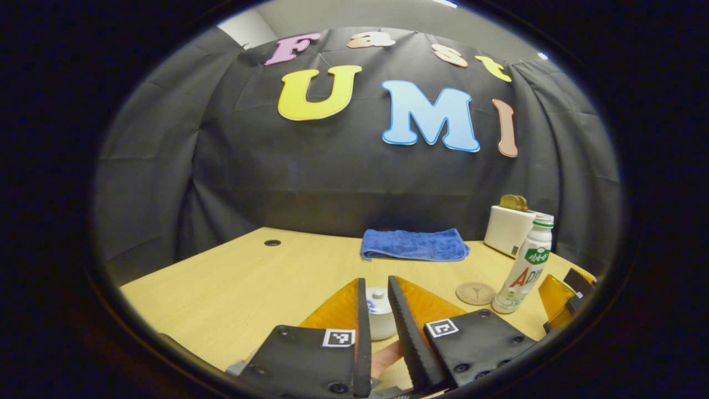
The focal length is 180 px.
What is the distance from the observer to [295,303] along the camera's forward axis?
240 millimetres

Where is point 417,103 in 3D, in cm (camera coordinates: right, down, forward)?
(23.2, -40.7, 51.9)

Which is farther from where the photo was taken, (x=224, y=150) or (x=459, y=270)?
(x=224, y=150)

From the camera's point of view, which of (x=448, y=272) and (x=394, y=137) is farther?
(x=394, y=137)

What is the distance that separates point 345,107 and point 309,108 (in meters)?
0.13

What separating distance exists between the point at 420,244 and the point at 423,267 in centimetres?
9.3

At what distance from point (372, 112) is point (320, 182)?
1.122 ft

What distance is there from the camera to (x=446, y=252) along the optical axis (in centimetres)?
42.8

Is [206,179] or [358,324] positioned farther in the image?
[206,179]

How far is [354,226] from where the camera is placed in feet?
2.06

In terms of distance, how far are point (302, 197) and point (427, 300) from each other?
584 millimetres

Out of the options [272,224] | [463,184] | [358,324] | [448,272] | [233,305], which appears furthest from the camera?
[272,224]

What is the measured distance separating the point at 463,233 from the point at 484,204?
5.97 inches

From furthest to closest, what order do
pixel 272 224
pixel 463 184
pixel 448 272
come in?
pixel 272 224
pixel 463 184
pixel 448 272

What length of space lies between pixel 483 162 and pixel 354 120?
1.683 ft

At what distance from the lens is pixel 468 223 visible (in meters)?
0.56

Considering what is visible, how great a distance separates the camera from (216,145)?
569 millimetres

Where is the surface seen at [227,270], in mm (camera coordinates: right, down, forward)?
(-289, 179, 294)

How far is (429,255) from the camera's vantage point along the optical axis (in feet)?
1.42

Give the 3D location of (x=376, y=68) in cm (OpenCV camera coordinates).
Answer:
(9.2, -63.5, 53.5)

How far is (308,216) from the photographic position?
63.7 cm

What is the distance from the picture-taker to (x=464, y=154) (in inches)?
20.68

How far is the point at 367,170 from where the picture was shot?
0.58 m
